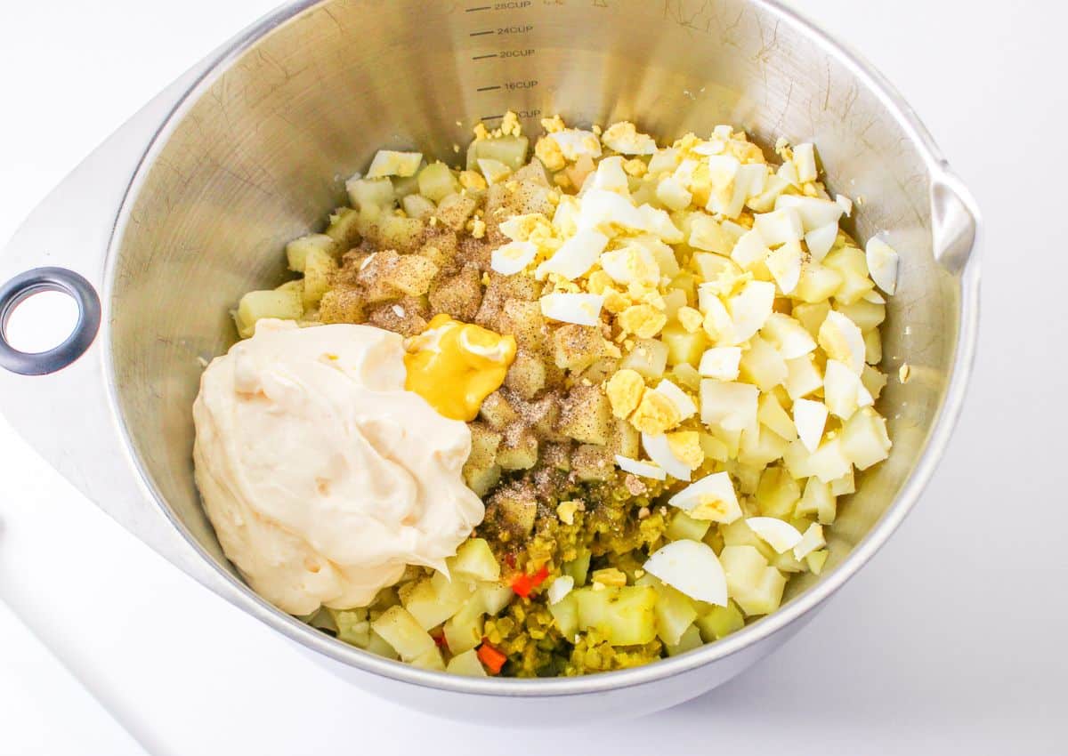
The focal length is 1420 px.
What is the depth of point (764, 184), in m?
0.496
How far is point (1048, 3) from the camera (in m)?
0.579
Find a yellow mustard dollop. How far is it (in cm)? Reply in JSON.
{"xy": [457, 365], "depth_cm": 46.7}
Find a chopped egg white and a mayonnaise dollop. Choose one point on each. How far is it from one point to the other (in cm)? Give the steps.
Chopped egg white: pixel (690, 570), depth ≈ 45.0 cm
Mayonnaise dollop: pixel (327, 466), depth ≈ 44.5 cm
Offset in the image plane ≈ 11.9 cm
Depth offset = 45.0 − 44.5 = 0.5 cm
Distance = √(offset in the image plane² + depth offset²) = √(11.9² + 0.5²) = 11.9 cm
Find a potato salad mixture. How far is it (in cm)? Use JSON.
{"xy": [554, 402], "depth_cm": 46.8}
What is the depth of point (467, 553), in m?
0.451
